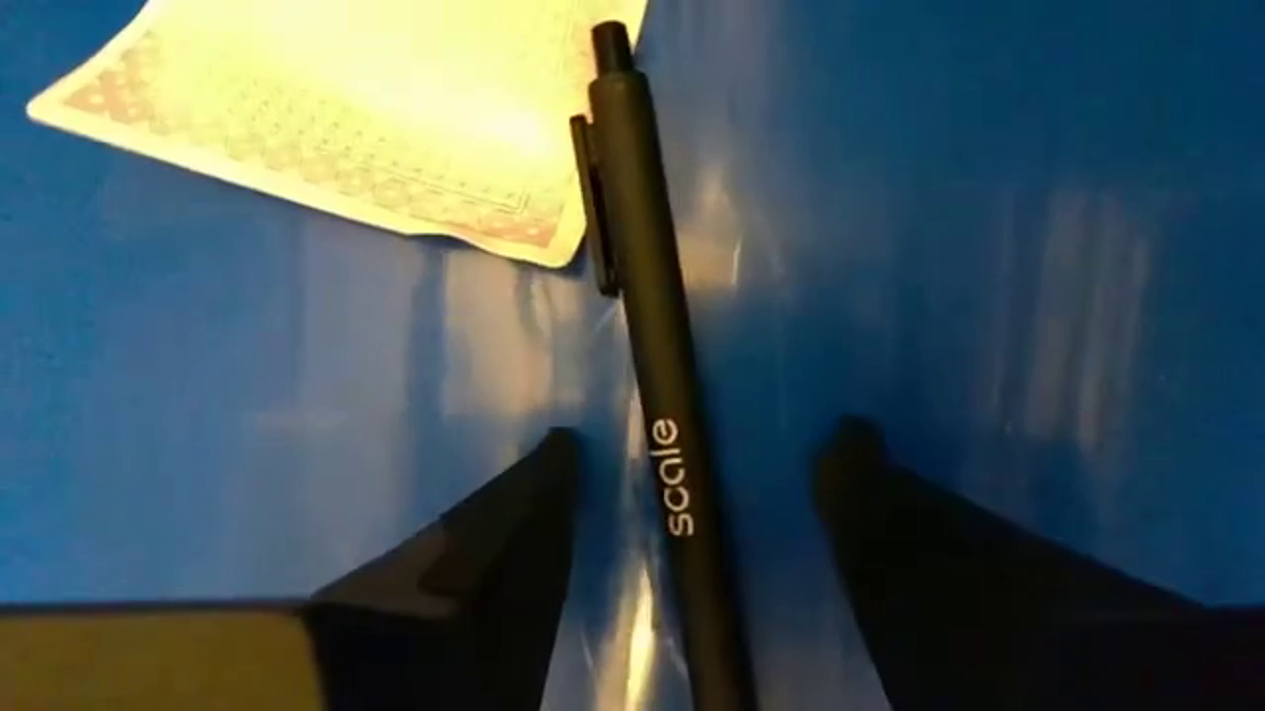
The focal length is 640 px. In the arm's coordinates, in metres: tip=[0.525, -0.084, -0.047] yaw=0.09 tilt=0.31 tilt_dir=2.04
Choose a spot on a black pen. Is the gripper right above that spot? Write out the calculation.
Black pen: pixel (661, 374)
Spot straight below the gripper: (705, 464)
Error right in the picture ~ -0.008 m
Error up in the picture ~ 0.016 m
Picture right, in the arm's axes = (cos(yaw), sin(yaw)) = (cos(0.09), sin(0.09)) = (0.996, 0.090)
Picture up, in the arm's axes = (-sin(yaw), cos(yaw)) = (-0.090, 0.996)
Move = error right * picture right + error up * picture up = -0.008 * (0.996, 0.090) + 0.016 * (-0.090, 0.996) = (-0.009, 0.015) m
Goal = tip + move = (0.525, -0.084) + (-0.009, 0.015) = (0.516, -0.069) m
Distance to move = sqrt((-0.009)**2 + 0.015**2) = 0.017 m
Lined up (within 0.02 m)? 0.017 < 0.02, so yes
